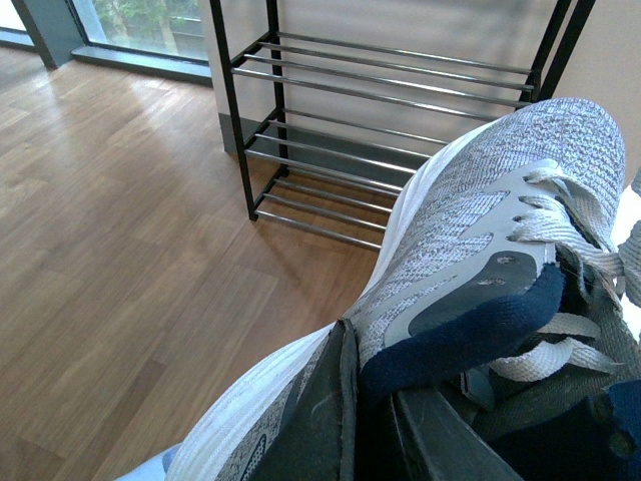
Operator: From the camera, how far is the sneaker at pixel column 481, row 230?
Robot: That's 4 in.
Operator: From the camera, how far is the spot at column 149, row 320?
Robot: That's 32 in.
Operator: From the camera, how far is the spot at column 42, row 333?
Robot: That's 32 in.
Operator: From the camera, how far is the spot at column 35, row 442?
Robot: That's 27 in.
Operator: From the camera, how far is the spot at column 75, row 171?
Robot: That's 46 in.
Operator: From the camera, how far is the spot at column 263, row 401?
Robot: That's 5 in.
